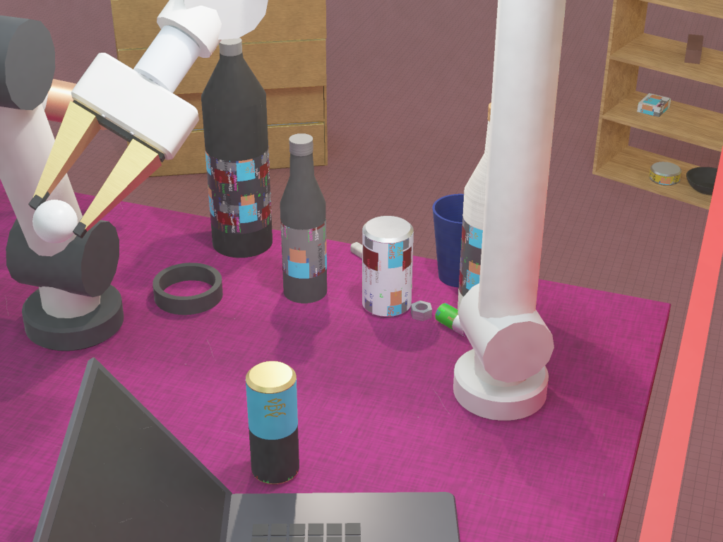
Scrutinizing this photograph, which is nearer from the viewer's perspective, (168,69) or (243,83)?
(168,69)

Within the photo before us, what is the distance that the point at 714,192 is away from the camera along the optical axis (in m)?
1.205

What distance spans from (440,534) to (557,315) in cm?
45.1

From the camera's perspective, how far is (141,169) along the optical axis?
114.6cm

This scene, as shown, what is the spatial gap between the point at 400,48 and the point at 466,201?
107.88 inches

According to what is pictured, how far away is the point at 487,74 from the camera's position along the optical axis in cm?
389.5

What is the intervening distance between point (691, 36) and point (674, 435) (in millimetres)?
2446

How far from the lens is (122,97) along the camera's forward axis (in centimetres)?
115.8

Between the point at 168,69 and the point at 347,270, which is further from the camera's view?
the point at 347,270

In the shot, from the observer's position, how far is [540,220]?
4.108 ft

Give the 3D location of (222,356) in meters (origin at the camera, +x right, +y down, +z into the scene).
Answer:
(-0.175, 0.108, 1.465)

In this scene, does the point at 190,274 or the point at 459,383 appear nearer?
the point at 459,383

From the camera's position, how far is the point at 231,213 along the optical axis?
1.626m

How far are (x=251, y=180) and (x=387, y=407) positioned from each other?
408 mm

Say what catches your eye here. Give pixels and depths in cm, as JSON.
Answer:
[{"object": "bottle", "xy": [303, 227], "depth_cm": 150.3}, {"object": "can", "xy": [387, 266], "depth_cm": 149.1}]

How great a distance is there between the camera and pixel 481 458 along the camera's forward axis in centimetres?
130.5

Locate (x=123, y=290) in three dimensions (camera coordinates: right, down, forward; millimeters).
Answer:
(-326, 27, 1593)

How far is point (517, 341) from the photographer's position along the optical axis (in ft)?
4.287
